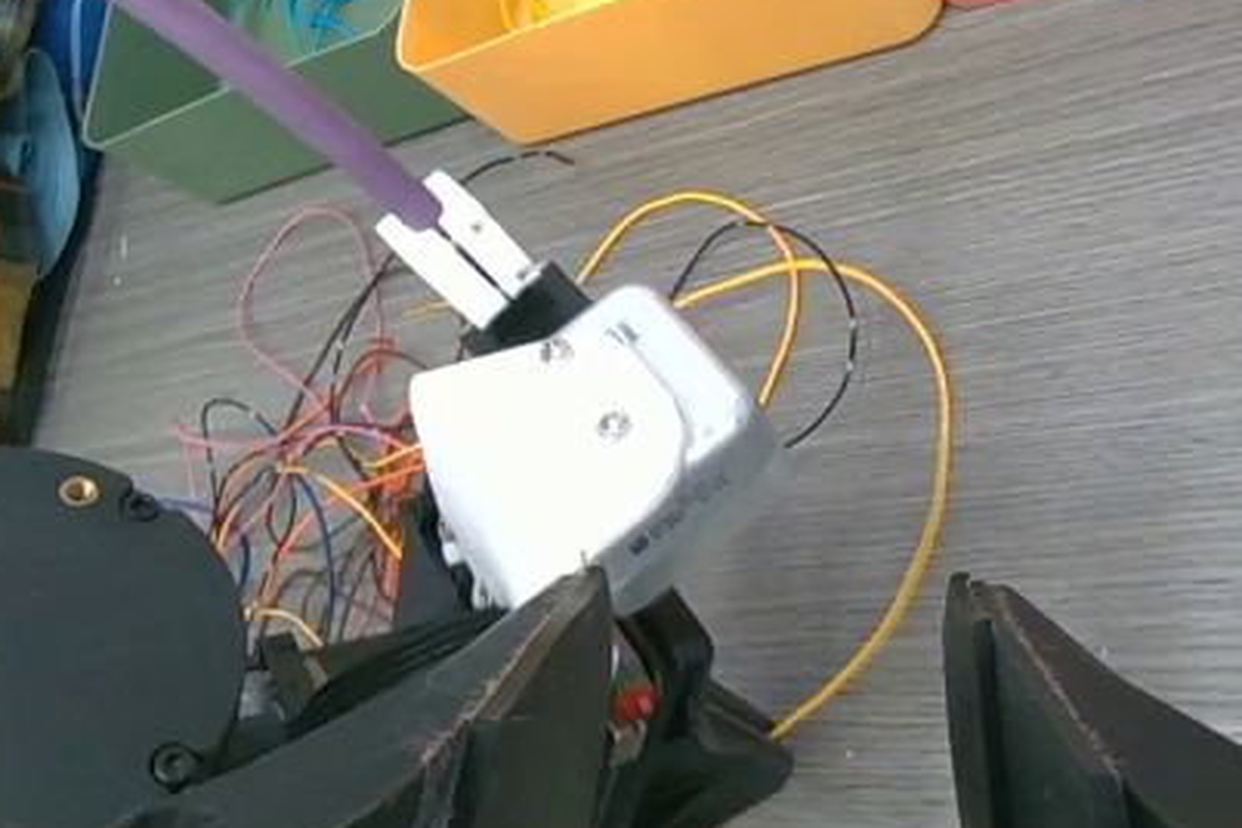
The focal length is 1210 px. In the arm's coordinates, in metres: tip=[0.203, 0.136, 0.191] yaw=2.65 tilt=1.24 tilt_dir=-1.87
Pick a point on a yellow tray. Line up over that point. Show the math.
Yellow tray: at (718, 7)
Spot straight below the gripper: (1140, 742)
Error right in the image ≈ -0.099 m
Error up in the image ≈ 0.221 m
Image right, in the arm's axes = (cos(yaw), sin(yaw)) = (cos(2.65), sin(2.65)) = (-0.882, 0.472)
Image up, in the arm's axes = (-sin(yaw), cos(yaw)) = (-0.472, -0.882)
Move = error right · image right + error up · image up = -0.099 · (-0.882, 0.472) + 0.221 · (-0.472, -0.882) = (-0.017, -0.242) m
Target = tip + move = (0.203, 0.136) + (-0.017, -0.242) = (0.186, -0.106) m
Length of the move = √((-0.017)² + (-0.242)²) = 0.243 m
Lined up before moving (within 0.02 m)? 0.243 ≥ 0.02, so no
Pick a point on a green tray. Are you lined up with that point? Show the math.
Green tray: at (217, 134)
Spot straight below the gripper: (1140, 742)
Error right in the image ≈ -0.335 m
Error up in the image ≈ 0.247 m
Image right, in the arm's axes = (cos(yaw), sin(yaw)) = (cos(2.65), sin(2.65)) = (-0.882, 0.472)
Image up, in the arm's axes = (-sin(yaw), cos(yaw)) = (-0.472, -0.882)
Move = error right · image right + error up · image up = -0.335 · (-0.882, 0.472) + 0.247 · (-0.472, -0.882) = (0.179, -0.376) m
Target = tip + move = (0.203, 0.136) + (0.179, -0.376) = (0.382, -0.240) m
Length of the move = √(0.179² + (-0.376)²) = 0.416 m
Lined up (within 0.02 m)? 0.416 ≥ 0.02, so no
